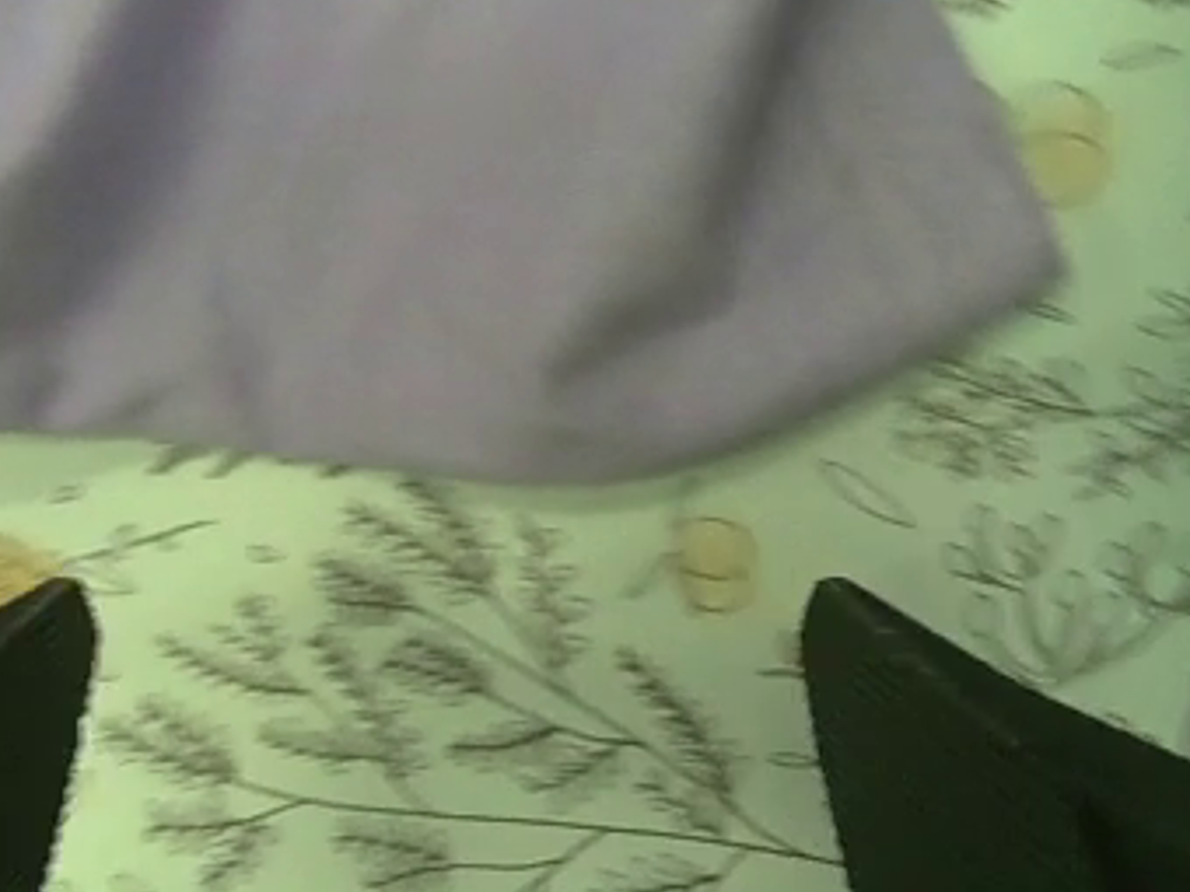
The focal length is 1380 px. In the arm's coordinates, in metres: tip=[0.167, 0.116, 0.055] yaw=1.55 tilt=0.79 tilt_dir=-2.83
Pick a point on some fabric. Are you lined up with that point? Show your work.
Fabric: at (351, 22)
Spot straight below the gripper: (561, 528)
Offset right in the picture ≈ -0.032 m
Offset up in the picture ≈ 0.072 m
Picture right, in the arm's axes = (cos(yaw), sin(yaw)) = (cos(1.55), sin(1.55)) = (0.021, 1.000)
Picture up, in the arm's axes = (-sin(yaw), cos(yaw)) = (-1.000, 0.021)
Move = offset right × picture right + offset up × picture up = -0.032 × (0.021, 1.000) + 0.072 × (-1.000, 0.021) = (-0.073, -0.030) m
Goal = tip + move = (0.167, 0.116) + (-0.073, -0.030) = (0.094, 0.086) m
Length of the move = √((-0.073)² + (-0.030)²) = 0.079 m
Lined up (within 0.02 m)? 0.079 ≥ 0.02, so no
